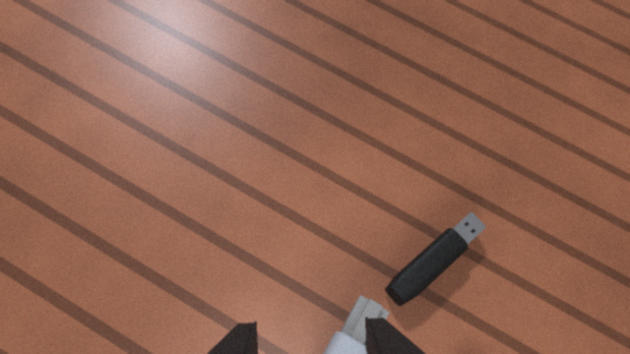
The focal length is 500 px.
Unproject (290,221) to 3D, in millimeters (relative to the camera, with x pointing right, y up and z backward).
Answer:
(-9, -18, -197)

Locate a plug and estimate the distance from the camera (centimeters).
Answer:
(433, 261), 18.4 centimeters

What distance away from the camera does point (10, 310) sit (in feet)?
0.567

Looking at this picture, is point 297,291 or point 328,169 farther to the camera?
point 328,169

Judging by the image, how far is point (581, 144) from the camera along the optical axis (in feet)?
0.744

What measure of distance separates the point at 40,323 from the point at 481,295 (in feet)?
0.524

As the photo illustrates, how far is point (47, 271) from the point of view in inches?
7.05

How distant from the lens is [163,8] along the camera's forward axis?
231mm

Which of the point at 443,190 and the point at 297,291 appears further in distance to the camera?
the point at 443,190

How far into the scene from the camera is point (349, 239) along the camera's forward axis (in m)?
0.196

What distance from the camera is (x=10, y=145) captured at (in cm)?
19.7

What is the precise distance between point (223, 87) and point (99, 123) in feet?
0.173

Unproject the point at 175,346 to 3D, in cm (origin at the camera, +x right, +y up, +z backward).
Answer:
(-4.8, -5.9, -17.4)

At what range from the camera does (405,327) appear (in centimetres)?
18.5

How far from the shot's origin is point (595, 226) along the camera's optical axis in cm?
21.1

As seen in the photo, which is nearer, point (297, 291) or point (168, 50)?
point (297, 291)

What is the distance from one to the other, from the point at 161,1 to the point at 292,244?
131 mm

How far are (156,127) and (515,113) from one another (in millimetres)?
159
